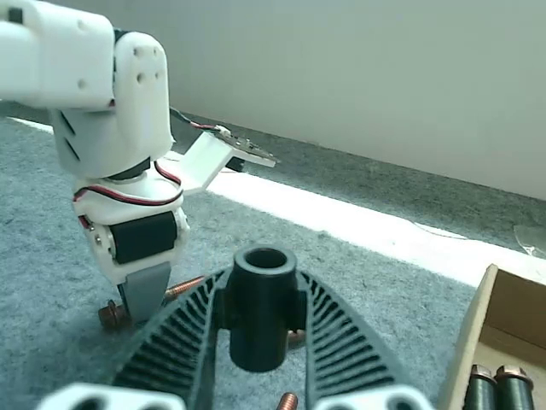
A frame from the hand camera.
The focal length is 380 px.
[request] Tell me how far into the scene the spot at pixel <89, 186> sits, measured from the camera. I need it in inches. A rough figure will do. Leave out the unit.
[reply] 8
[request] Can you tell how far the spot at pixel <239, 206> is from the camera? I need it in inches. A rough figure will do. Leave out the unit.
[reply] 15
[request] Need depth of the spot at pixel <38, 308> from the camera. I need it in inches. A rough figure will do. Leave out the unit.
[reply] 10
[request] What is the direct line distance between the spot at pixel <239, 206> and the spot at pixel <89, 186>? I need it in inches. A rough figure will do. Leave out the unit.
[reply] 8
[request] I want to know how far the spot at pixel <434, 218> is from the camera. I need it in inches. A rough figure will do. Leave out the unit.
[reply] 15
